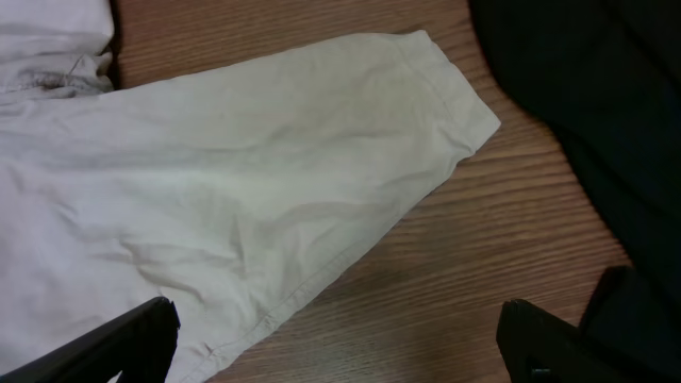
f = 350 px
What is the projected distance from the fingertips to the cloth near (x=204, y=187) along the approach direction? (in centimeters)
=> Approximately 18.2 cm
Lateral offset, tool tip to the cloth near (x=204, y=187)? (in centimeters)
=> 10.9 cm to the left
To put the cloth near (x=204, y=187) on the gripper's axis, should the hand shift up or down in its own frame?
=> Down
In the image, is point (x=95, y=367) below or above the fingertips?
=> Below
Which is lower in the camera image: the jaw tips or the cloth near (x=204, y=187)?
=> The jaw tips
